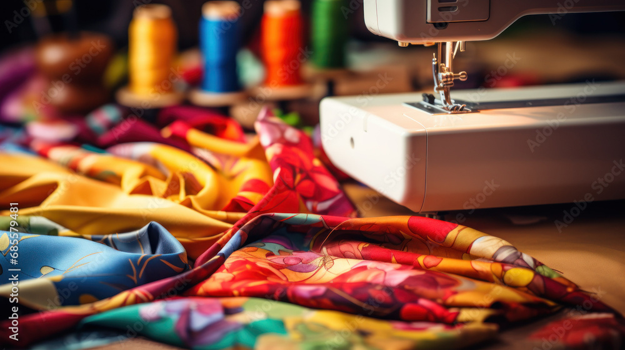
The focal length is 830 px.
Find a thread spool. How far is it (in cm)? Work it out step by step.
Pixel: (150, 59)
Edges: (148, 107), (154, 4)
Apparent span = √((154 − 148)² + (107 − 4)²) = 103 px
True span ≈ 8.7 cm
Depth = focal length × true span ÷ apparent span = 830 × 8.7 ÷ 103 = 70.1 cm
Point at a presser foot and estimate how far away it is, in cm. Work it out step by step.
Pixel: (447, 75)
Edges: (445, 42), (449, 112)
Apparent span = √((449 − 445)² + (112 − 42)²) = 70 px
True span ≈ 4.0 cm
Depth = focal length × true span ÷ apparent span = 830 × 4.0 ÷ 70 = 47.4 cm
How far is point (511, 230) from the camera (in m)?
0.47
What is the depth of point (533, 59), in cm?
85.4
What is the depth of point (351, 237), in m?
0.45
